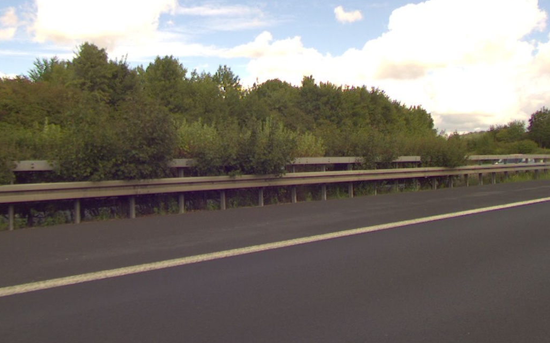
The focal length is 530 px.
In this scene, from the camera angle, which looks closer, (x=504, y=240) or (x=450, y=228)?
(x=504, y=240)

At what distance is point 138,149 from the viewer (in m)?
10.3

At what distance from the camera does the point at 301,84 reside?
71959 mm

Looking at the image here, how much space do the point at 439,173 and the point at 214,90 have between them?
34818mm

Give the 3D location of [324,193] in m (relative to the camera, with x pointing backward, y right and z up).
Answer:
(-16.27, 1.46, -0.62)

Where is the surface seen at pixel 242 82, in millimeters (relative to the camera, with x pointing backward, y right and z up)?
(-56743, -3531, 9262)

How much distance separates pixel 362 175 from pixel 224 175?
562 centimetres

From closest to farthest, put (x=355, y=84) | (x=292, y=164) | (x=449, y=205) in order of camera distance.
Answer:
(x=449, y=205)
(x=292, y=164)
(x=355, y=84)

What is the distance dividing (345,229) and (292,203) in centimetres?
391

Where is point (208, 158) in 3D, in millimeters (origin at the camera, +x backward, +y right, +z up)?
(-12180, -1553, 284)

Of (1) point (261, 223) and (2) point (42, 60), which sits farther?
(2) point (42, 60)

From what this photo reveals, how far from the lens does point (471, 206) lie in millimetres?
13533

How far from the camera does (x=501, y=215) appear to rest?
1204 centimetres

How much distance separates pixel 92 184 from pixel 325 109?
5983 cm

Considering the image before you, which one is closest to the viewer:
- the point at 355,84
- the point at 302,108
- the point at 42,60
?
the point at 42,60

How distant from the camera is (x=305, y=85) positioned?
225ft

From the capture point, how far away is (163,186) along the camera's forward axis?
1138 cm

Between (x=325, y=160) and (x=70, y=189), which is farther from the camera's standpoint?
(x=325, y=160)

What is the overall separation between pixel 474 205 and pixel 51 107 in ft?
101

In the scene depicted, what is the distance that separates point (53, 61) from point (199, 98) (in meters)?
15.1

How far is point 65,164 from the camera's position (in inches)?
380

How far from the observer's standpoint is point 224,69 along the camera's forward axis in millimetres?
56060

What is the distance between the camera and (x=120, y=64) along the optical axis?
1688 inches
